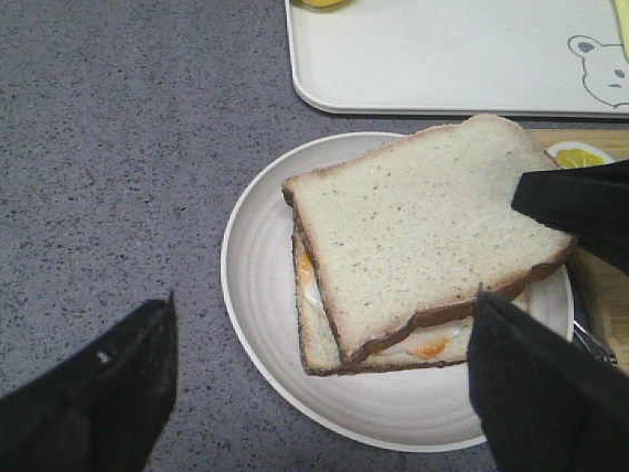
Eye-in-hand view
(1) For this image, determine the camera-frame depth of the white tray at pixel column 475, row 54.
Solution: Roughly 18.1in.
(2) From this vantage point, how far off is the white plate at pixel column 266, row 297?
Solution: Roughly 12.3in.
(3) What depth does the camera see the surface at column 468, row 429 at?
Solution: Roughly 10.9in.
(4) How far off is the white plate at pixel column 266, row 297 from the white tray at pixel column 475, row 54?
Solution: Roughly 11.6in.
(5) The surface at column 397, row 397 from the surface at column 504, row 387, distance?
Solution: Roughly 8.1in.
